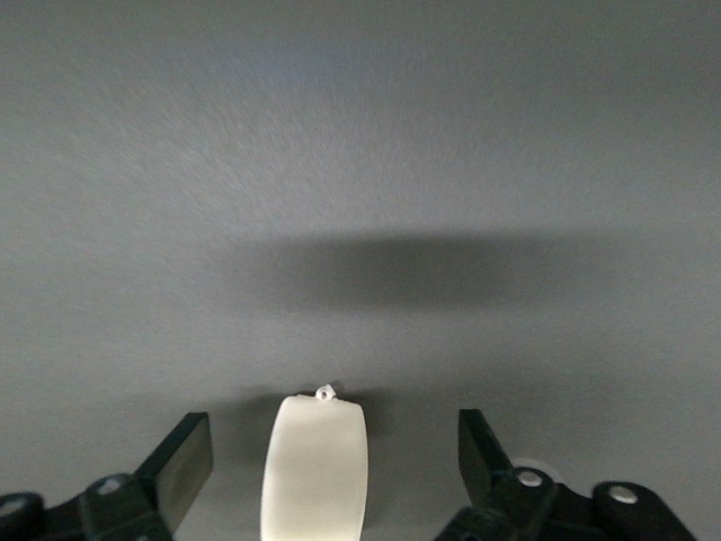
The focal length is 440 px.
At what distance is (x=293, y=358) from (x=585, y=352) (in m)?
0.12

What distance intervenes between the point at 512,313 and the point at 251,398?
11.2 cm

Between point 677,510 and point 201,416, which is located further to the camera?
point 677,510

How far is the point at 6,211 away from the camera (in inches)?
6.51

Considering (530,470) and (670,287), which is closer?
(530,470)

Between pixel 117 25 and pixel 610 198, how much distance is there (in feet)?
0.65

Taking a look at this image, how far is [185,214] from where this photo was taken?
0.17m

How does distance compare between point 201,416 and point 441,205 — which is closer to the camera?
point 201,416

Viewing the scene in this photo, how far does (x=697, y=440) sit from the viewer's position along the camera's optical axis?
187 millimetres

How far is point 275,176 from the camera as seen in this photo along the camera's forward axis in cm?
16.7

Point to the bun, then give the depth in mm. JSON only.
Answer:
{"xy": [318, 472], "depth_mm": 151}

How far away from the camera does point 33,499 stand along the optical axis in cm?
10.2

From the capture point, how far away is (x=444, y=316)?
0.579ft

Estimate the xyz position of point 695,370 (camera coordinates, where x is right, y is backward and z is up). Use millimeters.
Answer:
(140, -183, -40)

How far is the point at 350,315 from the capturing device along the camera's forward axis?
6.89 inches

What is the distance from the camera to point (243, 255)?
0.17 m

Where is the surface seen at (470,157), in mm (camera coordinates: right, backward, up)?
(41, -168, 46)

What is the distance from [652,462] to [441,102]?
0.582ft
